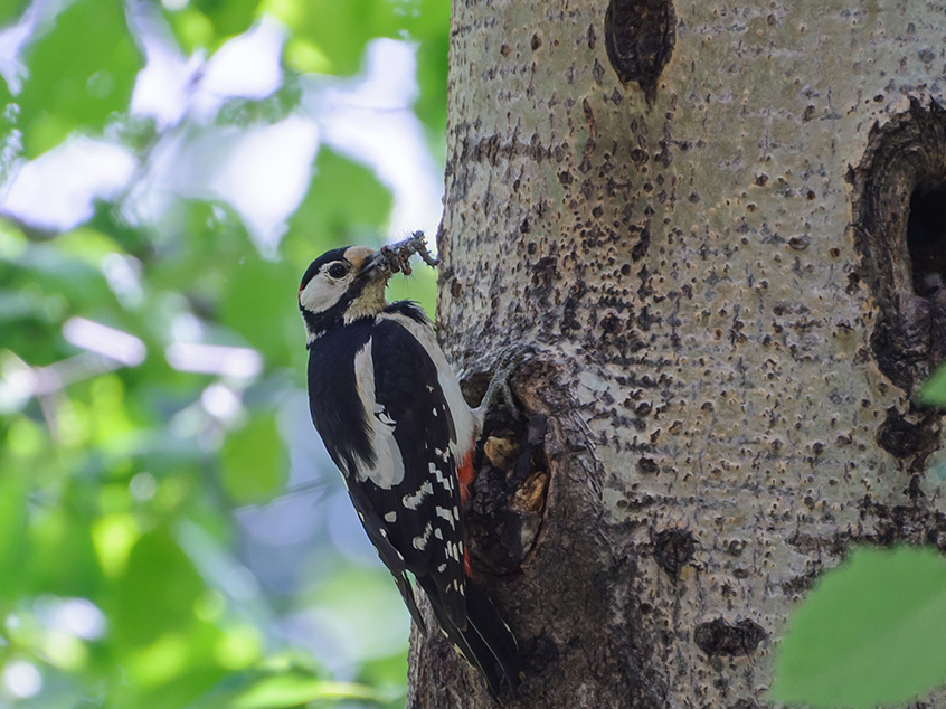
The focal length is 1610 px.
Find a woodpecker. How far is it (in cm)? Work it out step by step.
Location: (401, 442)
Opposite edges: (338, 251), (492, 693)
Apparent span = sqrt((492 - 338)**2 + (693 - 251)**2) = 468 px
Actual span ~ 22.2 cm
Depth = focal length * actual span / apparent span = 1610 * 22.2 / 468 = 76.4 cm
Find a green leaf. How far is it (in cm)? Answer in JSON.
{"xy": [265, 697], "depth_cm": 69.6}
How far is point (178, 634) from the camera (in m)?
0.93
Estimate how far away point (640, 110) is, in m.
0.61
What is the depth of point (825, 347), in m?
0.57
